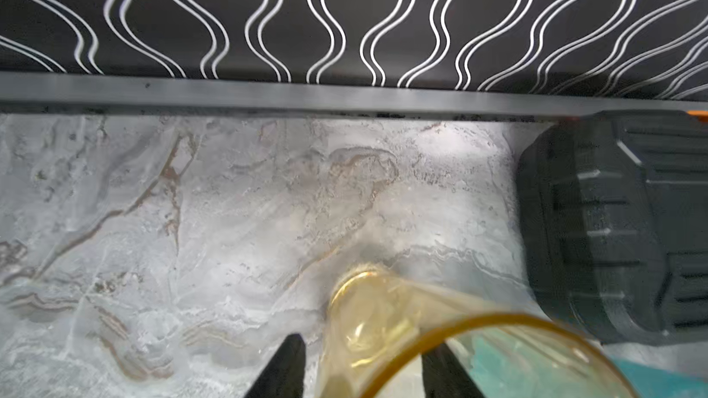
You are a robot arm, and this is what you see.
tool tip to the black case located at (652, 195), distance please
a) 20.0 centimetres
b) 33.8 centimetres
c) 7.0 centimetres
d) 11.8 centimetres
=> a)
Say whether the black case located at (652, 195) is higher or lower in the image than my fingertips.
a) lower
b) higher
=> b)
